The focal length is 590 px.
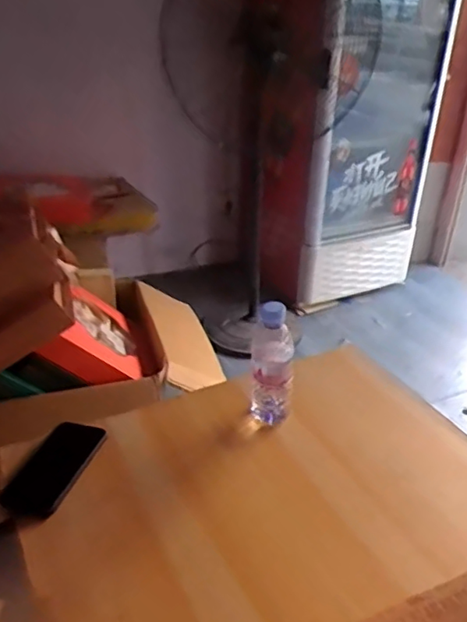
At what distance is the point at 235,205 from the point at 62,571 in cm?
240.8

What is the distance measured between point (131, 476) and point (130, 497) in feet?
0.104

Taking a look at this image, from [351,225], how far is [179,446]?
2001mm

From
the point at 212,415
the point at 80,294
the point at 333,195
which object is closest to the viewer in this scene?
the point at 212,415

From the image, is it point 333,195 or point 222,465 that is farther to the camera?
point 333,195

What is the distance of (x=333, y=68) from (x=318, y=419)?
1.671 meters

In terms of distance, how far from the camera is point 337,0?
207.2cm

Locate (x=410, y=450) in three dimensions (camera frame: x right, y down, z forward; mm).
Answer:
(255, 201, 821)

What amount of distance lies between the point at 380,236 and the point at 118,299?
54.55 inches

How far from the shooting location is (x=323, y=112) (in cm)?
228.9

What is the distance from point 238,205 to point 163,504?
2302 millimetres

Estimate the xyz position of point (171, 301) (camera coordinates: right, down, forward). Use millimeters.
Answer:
(-196, -27, 1897)

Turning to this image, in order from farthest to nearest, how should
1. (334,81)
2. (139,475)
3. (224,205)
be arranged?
(224,205) > (334,81) > (139,475)

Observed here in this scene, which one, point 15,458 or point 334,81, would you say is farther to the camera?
point 334,81

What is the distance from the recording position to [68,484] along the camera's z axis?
74.1cm

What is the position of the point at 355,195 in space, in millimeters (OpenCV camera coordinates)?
(532, -497, 2573)

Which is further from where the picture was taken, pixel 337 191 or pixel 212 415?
pixel 337 191

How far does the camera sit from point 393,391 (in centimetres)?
93.7

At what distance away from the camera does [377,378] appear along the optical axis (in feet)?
3.139

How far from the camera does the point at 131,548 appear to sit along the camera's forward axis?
0.666 metres

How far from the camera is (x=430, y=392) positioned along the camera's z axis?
2.183 metres

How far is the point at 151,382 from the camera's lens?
145.2 cm

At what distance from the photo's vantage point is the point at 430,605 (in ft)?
1.572
